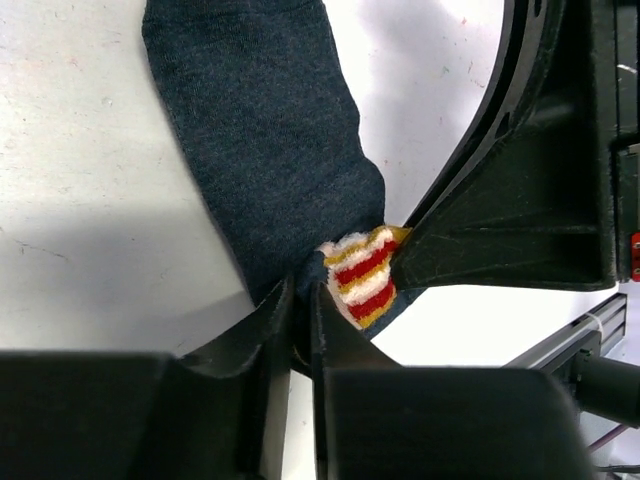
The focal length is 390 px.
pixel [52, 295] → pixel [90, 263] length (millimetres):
13
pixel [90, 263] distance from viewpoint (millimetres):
116
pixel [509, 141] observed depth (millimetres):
121
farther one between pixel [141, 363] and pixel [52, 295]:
pixel [52, 295]
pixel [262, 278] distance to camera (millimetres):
151
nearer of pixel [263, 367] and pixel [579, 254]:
pixel [263, 367]
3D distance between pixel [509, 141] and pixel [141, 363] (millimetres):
122
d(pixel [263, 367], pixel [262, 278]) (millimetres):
72
